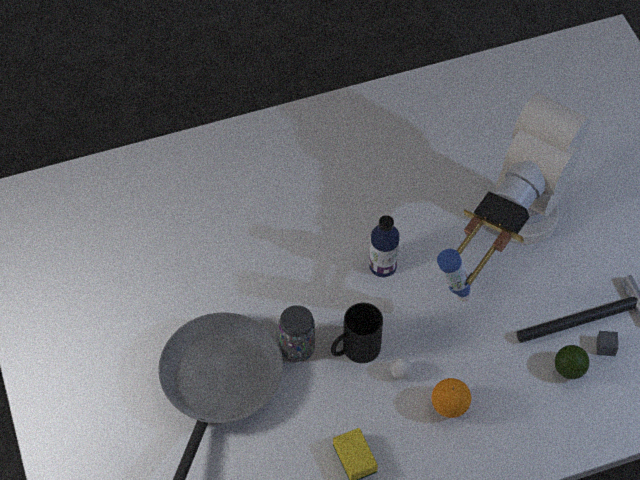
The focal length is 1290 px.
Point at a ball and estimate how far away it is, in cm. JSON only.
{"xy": [401, 368], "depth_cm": 247.8}
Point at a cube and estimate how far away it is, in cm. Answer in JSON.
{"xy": [607, 343], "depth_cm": 251.3}
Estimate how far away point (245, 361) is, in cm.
252.7
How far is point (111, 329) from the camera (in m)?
2.571
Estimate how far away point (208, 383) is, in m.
2.501
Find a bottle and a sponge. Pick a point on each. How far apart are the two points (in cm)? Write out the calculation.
Bottle: pixel (384, 247), depth ≈ 254.4 cm
Sponge: pixel (355, 454), depth ≈ 238.9 cm
Difference in the image plane ≈ 38.8 cm
Depth difference = 254.4 - 238.9 = 15.5 cm
Straight-line distance = sqrt(difference in the image plane^2 + depth difference^2) = sqrt(38.8^2 + 15.5^2) = 41.8 cm
